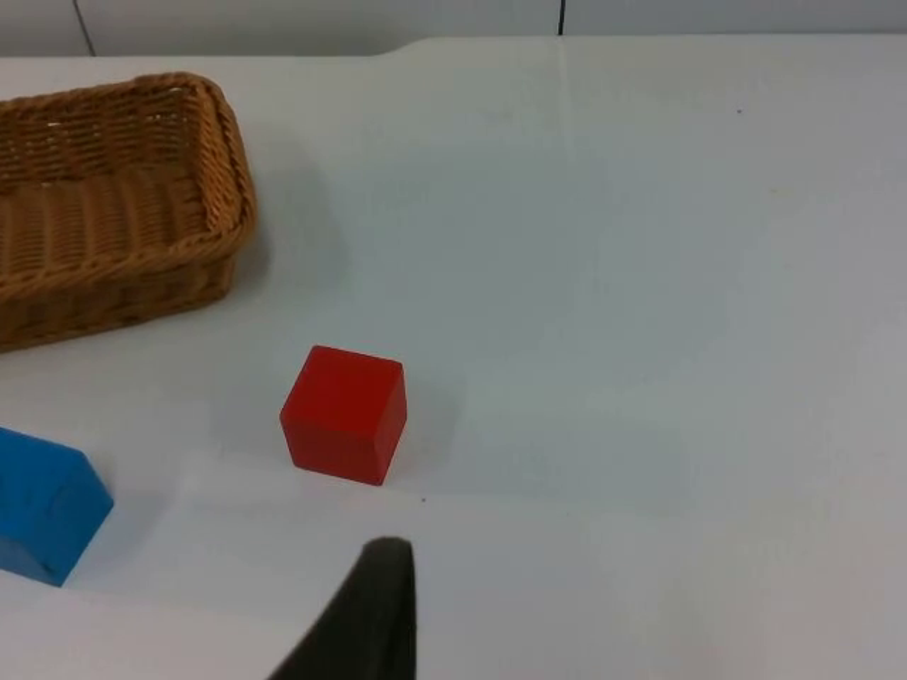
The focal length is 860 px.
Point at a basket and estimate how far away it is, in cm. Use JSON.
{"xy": [115, 206], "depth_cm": 57.2}
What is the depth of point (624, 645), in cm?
39.8
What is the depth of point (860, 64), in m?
0.702
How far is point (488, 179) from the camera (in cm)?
61.2
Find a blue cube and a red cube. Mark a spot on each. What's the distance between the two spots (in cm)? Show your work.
Blue cube: pixel (43, 502), depth ~ 39.0 cm
Red cube: pixel (343, 414), depth ~ 42.1 cm
Gap in the image plane ~ 13.5 cm
Depth gap = 42.1 - 39.0 = 3.1 cm
Straight-line distance = sqrt(gap in the image plane**2 + depth gap**2) = sqrt(13.5**2 + 3.1**2) = 13.9 cm
